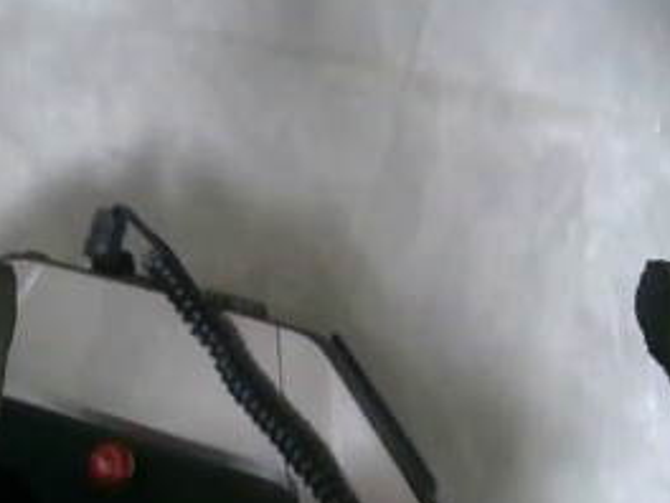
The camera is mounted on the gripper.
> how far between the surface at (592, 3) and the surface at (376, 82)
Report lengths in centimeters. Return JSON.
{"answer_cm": 20.2}
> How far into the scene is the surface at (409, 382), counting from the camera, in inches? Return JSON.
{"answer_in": 29.9}
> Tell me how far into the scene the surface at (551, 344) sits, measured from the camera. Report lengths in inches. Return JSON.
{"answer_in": 29.3}
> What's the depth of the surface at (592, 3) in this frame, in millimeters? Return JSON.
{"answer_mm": 771}
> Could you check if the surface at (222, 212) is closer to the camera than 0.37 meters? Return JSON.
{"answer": false}
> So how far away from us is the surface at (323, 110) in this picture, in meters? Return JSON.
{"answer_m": 0.802}
